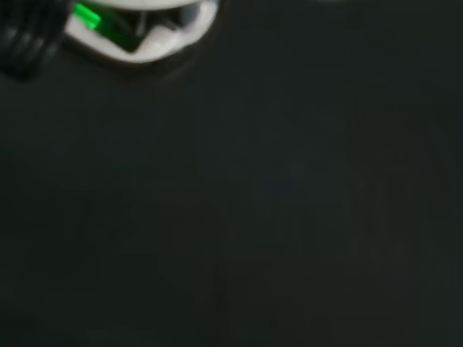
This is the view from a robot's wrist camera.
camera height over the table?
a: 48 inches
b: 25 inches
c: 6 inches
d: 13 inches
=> d: 13 inches
